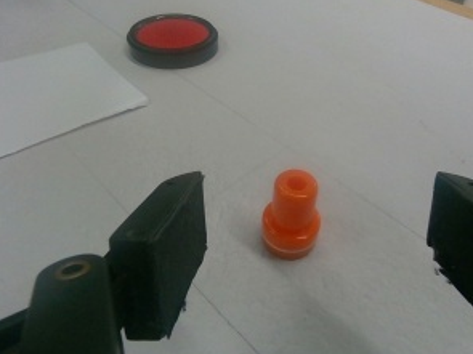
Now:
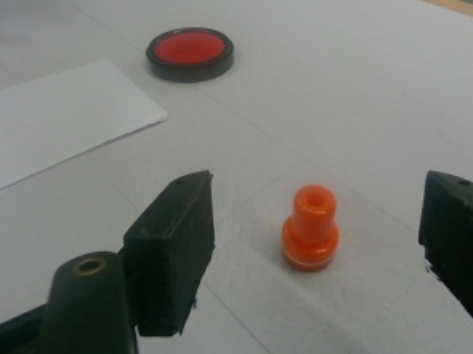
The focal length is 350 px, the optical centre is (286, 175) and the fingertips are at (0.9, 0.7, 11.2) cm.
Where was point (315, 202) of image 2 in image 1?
[297, 186]
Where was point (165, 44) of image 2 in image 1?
[147, 29]
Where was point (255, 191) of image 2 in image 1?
[236, 178]
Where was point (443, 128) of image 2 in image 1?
[428, 122]
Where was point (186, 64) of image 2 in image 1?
[169, 50]
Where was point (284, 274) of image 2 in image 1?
[264, 262]
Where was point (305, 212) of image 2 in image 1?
[286, 196]
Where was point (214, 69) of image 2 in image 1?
[197, 56]
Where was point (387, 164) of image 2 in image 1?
[371, 154]
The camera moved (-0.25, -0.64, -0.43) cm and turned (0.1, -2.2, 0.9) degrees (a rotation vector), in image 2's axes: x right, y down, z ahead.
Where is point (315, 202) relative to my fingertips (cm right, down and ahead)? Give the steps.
Same point in image 1: (297, 186)
Lens distortion: small
Corrected for the turn = (297, 186) rotated by (-0.1, 2.2, -0.9) degrees = (311, 186)
Disparity in y = 186 - 202 = -16 px
Pixels from centre = 186 - 175 = 11 px
Depth = (focal length * move down - pixels from centre * move ahead) / disparity = (350 * (-0.64) - 11 * (-0.43)) / (-16) = (-224 - (-4.73)) / (-16) = -219.27 / (-16) = 13.7 cm
Right of the camera = (x - centre x) * depth / focal length = (315 - 286) * 13.7 / 350 = 1.1 cm
Down from the camera = (y - centre y) * depth / focal length = (202 - 175) * 13.7 / 350 = 1.1 cm
Offset = (right, down, depth) - fingertips = (1.1, 1.1, 13.7) - (0.9, 0.7, 11.2) = (0.2, 0.4, 2.5) cm
Between the fingers? no
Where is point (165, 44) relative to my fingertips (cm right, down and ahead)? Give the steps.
Same point in image 1: (147, 29)
Lens distortion: small
Corrected for the turn = (147, 29) rotated by (-0.1, 2.2, -0.9) degrees = (160, 34)
Disparity in y = 34 - 44 = -10 px
Pixels from centre = 34 - 175 = -141 px
Depth = (focal length * move down - pixels from centre * move ahead) / disparity = (350 * (-0.64) - (-141) * (-0.43)) / (-10) = (-224 - 60.63) / (-10) = -284.63 / (-10) = 28.5 cm
Right of the camera = (x - centre x) * depth / focal length = (165 - 286) * 28.5 / 350 = -9.9 cm
Down from the camera = (y - centre y) * depth / focal length = (44 - 175) * 28.5 / 350 = -10.7 cm
Offset = (right, down, depth) - fingertips = (-9.9, -10.7, 28.5) - (0.9, 0.7, 11.2) = (-10.8, -11.4, 17.3) cm
Between the fingers? no
